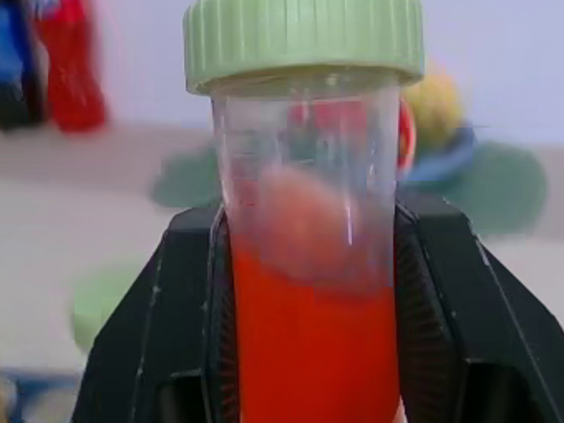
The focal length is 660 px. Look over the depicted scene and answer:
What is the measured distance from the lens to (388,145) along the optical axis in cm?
8.9

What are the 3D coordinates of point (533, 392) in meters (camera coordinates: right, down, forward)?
(0.024, 0.018, 0.065)

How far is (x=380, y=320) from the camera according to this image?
0.090 metres

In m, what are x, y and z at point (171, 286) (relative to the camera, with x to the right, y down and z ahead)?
(-0.013, 0.009, 0.077)

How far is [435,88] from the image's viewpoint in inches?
22.33

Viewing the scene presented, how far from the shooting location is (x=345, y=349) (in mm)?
88

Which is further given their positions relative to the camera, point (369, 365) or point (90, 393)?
point (369, 365)

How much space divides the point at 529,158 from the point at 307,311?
1.801ft

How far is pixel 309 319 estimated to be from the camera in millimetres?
87

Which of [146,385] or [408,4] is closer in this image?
[146,385]

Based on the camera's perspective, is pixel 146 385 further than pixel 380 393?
No

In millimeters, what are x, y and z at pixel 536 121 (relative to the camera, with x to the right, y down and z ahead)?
(237, -83, 619)

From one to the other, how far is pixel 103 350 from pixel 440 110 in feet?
1.726

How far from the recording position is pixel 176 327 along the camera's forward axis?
70 mm

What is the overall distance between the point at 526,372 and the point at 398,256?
1.09 inches

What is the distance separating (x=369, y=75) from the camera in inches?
3.23

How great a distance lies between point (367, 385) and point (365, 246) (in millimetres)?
20

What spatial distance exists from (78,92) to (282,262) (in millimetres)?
702

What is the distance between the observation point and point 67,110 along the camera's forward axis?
738 millimetres

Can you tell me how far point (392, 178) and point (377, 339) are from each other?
0.022 meters

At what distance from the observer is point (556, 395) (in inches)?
2.55
